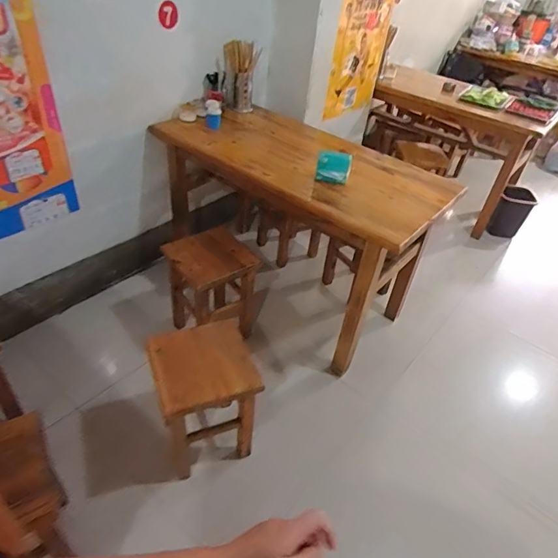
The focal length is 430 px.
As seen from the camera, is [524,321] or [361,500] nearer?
[361,500]

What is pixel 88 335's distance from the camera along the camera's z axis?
190.0 cm

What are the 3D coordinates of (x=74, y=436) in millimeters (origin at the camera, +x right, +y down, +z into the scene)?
(-695, 536, 1476)

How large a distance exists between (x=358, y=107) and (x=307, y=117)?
19.33 inches

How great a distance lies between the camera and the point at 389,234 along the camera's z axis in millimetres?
1560

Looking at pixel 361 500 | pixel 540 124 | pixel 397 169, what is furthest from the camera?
pixel 540 124

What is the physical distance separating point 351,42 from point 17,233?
5.775 feet

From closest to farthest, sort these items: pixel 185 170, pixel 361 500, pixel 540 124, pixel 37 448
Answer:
pixel 37 448 < pixel 361 500 < pixel 185 170 < pixel 540 124

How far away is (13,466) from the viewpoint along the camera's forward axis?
0.97 m

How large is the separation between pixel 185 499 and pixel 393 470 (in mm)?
698

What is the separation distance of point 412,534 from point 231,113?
5.895 ft

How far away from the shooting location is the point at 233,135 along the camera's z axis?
1.85 metres

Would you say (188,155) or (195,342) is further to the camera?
(188,155)

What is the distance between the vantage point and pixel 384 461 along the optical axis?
58.49 inches

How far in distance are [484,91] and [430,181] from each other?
3.985 feet

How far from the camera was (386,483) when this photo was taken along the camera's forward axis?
1.46 meters

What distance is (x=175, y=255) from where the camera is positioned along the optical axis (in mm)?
1677

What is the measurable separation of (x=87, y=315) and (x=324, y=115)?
1.62 m

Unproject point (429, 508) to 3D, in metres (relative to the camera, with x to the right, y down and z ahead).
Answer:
(0.491, 0.749, 1.419)

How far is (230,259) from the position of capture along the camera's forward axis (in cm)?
169.2

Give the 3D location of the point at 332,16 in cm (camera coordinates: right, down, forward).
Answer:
(23.9, -118.2, 195.4)

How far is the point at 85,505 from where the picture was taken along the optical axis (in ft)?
4.49

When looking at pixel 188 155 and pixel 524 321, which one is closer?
pixel 188 155
